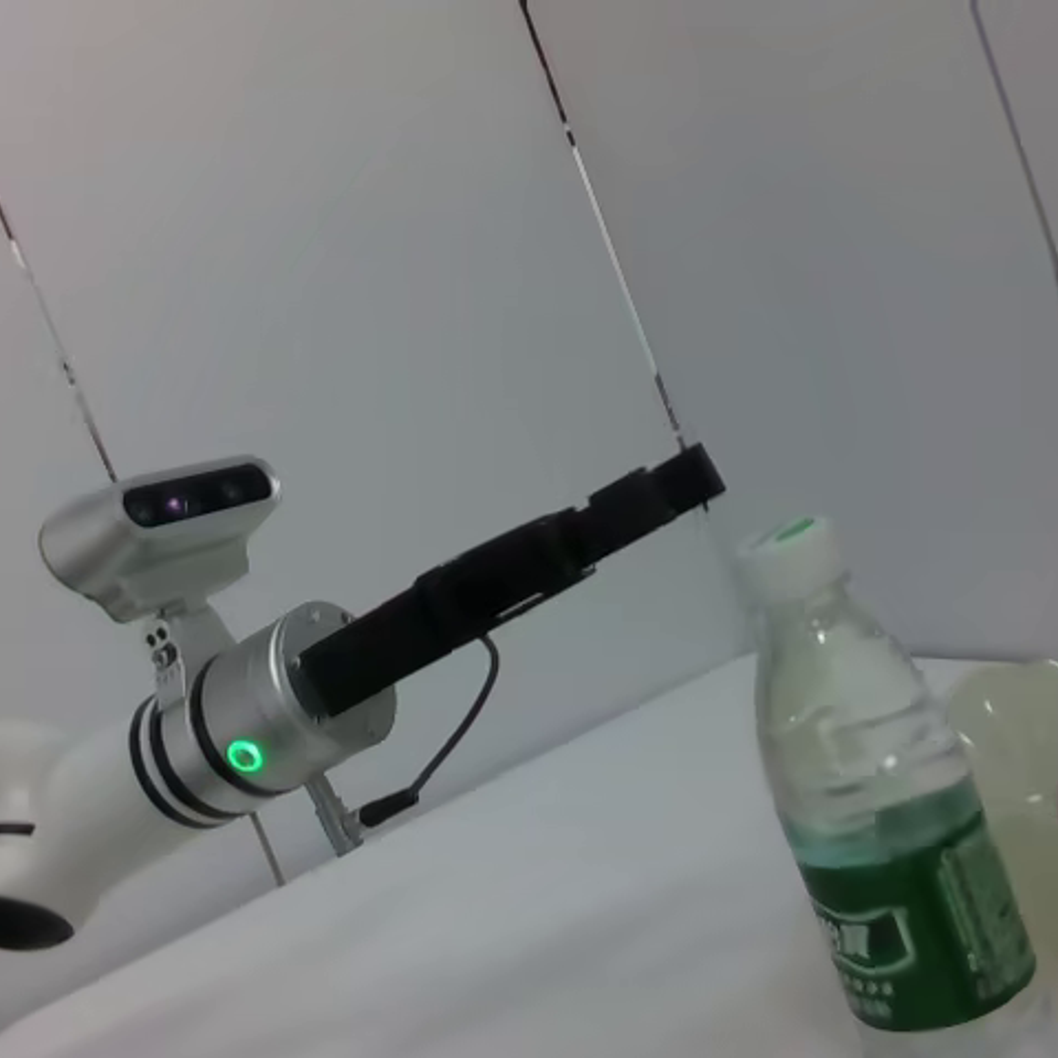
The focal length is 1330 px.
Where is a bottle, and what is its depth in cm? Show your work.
Position in the image: (862, 750)
Edges: (788, 835), (969, 772)
Size in the image = √((969 - 788)² + (835 - 772)²) = 192 px
Real size ≈ 5.7 cm
Depth = focal length · real size / size in the image = 1330 · 5.7 / 192 = 39.5 cm
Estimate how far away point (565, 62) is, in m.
0.981
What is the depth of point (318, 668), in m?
0.473
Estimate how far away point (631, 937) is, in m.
0.605
